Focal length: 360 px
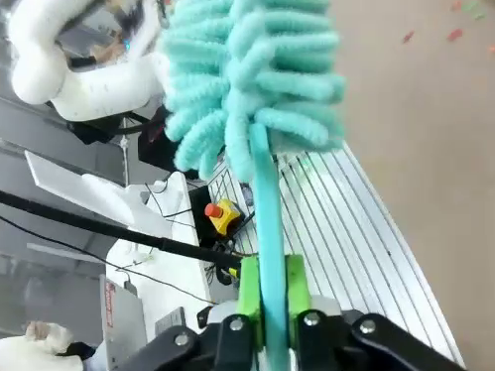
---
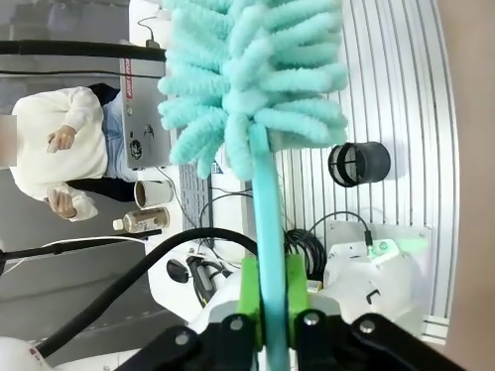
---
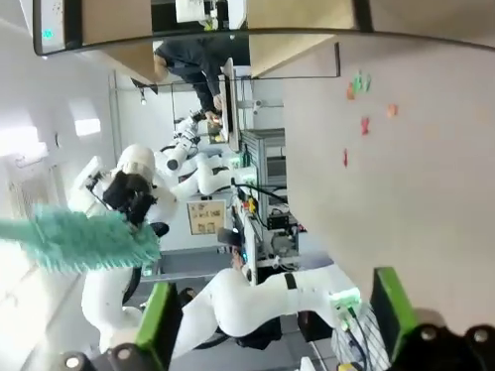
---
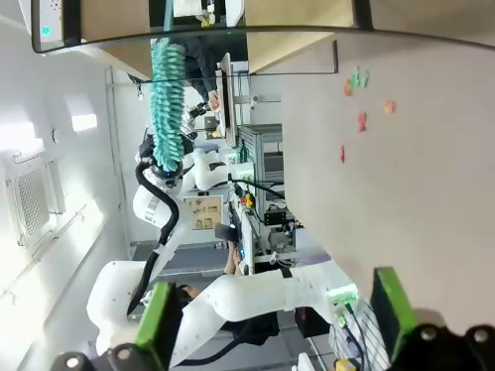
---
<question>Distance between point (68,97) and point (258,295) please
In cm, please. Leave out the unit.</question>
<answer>401.5</answer>
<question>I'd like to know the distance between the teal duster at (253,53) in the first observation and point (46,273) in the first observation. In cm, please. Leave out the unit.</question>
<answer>293.6</answer>
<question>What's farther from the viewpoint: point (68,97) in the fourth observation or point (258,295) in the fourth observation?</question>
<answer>point (68,97) in the fourth observation</answer>
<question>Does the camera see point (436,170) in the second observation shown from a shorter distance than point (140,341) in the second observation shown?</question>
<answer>yes</answer>
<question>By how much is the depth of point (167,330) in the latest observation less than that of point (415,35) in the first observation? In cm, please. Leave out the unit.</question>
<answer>46.8</answer>
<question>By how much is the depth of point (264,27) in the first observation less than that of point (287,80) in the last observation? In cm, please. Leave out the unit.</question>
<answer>81.1</answer>
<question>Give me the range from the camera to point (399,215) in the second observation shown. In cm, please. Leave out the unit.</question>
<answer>56.4</answer>
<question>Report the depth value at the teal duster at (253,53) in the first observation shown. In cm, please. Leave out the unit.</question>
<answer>11.8</answer>
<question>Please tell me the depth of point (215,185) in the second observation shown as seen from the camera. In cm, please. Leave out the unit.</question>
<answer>87.4</answer>
